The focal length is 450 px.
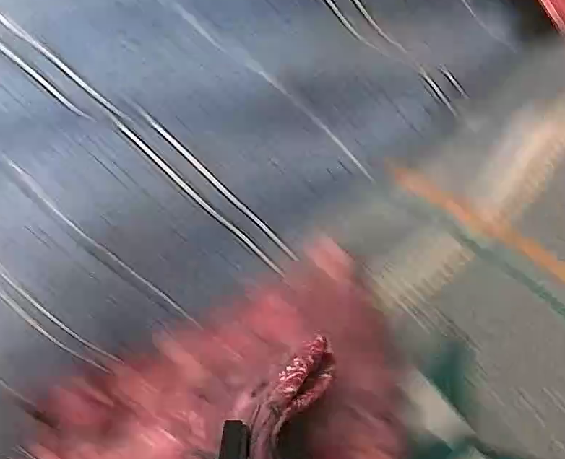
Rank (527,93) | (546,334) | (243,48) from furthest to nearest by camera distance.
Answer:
(243,48) → (527,93) → (546,334)

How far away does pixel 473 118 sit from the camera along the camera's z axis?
21.7 centimetres

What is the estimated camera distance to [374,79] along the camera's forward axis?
0.262m

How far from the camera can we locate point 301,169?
271mm

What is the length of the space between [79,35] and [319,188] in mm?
180

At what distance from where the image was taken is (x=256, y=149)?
267mm

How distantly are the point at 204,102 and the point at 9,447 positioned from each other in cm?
33.7

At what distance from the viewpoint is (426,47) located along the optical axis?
0.260 metres

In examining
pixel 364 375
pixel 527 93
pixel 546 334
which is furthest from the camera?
pixel 527 93

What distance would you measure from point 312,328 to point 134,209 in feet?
0.477

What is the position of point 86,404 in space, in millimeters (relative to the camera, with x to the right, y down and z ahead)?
(-137, 119, 270)

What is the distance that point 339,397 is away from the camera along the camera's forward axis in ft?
0.488

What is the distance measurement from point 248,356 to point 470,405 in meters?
0.111

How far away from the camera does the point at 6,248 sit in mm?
267

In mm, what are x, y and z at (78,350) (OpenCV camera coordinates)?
(-149, 85, 291)

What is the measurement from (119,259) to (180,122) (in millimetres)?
98

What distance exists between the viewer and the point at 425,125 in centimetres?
26.6

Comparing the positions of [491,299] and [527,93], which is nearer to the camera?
[491,299]

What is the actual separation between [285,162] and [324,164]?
0.93 inches

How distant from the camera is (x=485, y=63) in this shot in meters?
0.262

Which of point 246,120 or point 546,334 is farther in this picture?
point 246,120

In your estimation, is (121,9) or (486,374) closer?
(486,374)

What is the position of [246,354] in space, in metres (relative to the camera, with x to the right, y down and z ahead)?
(-0.017, 0.060, 0.205)
